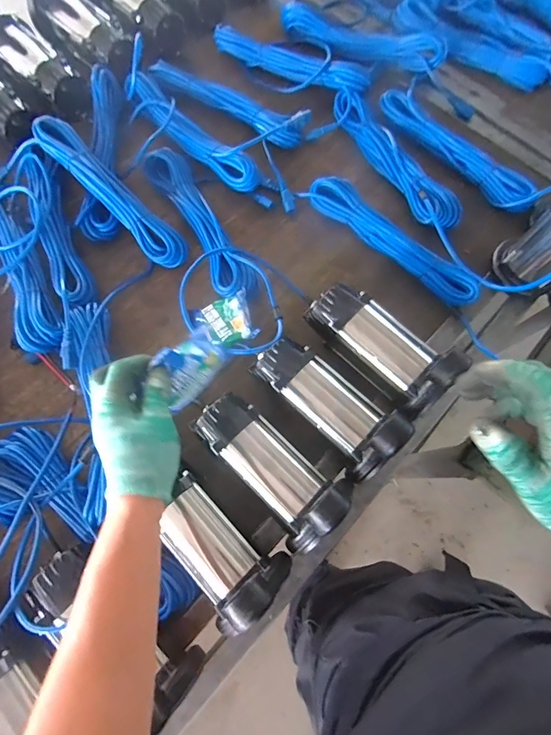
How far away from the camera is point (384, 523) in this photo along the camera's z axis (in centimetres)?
130.0

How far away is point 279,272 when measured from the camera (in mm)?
690

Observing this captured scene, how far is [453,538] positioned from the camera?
1.287 m

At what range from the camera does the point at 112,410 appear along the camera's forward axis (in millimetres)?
350

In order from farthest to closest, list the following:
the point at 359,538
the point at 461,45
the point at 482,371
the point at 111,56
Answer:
the point at 359,538 → the point at 461,45 → the point at 111,56 → the point at 482,371

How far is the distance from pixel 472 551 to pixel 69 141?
1523 millimetres

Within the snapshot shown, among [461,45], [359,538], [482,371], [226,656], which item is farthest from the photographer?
[359,538]

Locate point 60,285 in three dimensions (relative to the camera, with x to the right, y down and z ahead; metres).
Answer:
(-0.357, -0.136, 0.649)

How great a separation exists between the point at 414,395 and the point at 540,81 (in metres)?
0.825

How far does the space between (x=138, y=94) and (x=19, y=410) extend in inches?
24.97

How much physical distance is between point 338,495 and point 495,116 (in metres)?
0.903

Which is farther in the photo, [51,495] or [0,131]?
[0,131]

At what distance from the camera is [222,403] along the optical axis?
55.8 cm

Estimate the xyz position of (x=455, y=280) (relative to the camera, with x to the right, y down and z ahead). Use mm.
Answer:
(311, -151, 676)

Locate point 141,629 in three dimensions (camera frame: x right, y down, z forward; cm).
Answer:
(-11.2, 21.9, 32.7)

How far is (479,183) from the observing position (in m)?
0.766

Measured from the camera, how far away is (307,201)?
776mm

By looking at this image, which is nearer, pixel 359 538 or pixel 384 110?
pixel 384 110

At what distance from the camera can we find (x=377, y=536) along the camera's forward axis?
4.226 ft

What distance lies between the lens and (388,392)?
0.621 m

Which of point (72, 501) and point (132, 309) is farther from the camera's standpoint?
point (132, 309)

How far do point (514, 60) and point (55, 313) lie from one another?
110.0 centimetres

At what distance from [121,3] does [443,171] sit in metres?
0.782
